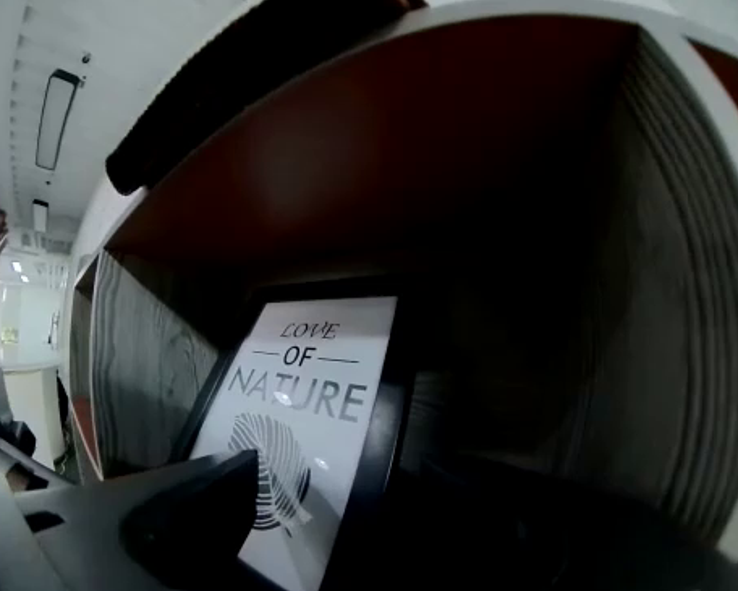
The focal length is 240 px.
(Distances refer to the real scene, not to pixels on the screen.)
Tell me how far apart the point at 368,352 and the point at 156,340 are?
19.9cm

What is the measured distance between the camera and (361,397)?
4.88 inches

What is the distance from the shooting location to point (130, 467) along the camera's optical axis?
4.75 inches

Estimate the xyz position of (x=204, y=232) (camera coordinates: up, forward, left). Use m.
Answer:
(0.047, 0.146, 0.110)

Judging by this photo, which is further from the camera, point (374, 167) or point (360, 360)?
point (360, 360)

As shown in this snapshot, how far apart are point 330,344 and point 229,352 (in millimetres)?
94

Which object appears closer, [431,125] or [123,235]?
[431,125]

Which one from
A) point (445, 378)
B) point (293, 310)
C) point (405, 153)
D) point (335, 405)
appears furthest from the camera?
point (293, 310)

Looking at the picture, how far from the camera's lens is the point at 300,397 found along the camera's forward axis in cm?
12.8

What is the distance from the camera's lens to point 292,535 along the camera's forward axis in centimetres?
7.8

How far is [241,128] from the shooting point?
0.073m

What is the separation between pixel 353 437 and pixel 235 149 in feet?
0.466

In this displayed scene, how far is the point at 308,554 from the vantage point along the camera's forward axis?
7.1 centimetres

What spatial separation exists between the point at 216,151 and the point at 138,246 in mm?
142

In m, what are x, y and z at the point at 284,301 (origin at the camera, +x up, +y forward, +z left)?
(-0.004, 0.189, 0.068)

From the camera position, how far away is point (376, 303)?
0.519 feet

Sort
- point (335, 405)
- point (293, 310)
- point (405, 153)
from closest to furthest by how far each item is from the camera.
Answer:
point (405, 153), point (335, 405), point (293, 310)

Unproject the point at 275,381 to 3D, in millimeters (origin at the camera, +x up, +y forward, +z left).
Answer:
(-54, 141, 59)

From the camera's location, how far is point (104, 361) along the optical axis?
4.93 inches

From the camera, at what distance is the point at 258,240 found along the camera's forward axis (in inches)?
6.61

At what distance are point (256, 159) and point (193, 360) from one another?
0.217 meters

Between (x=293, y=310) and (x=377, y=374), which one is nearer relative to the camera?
(x=377, y=374)
